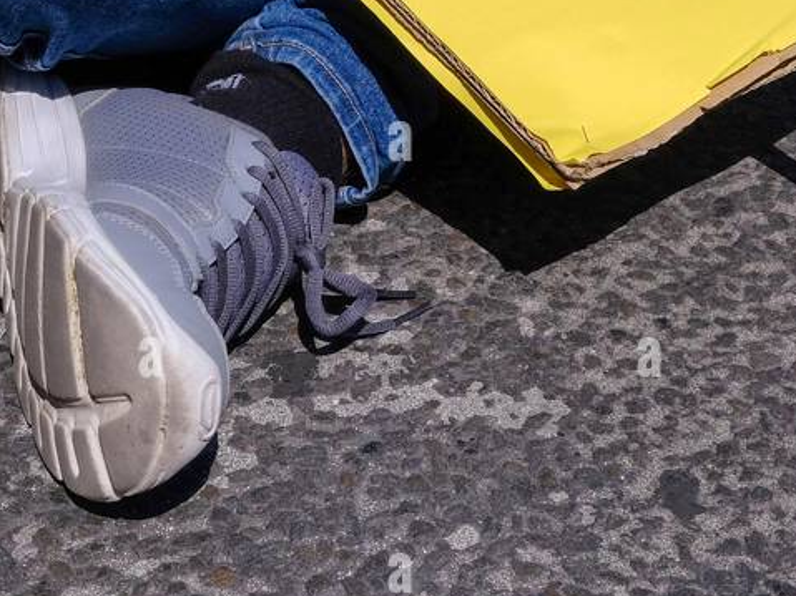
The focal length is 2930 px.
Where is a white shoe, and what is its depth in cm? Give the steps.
Position in the image: (110, 274)
Endpoints: (97, 93), (127, 495)
Apparent size = sqrt((127 - 97)^2 + (495 - 93)^2) = 403 px
Physical size: about 20.0 cm
Depth = focal length * physical size / apparent size = 2930 * 20.0 / 403 = 145.4 cm
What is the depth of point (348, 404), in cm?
153.9
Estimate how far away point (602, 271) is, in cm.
163.6
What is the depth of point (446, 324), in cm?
159.1
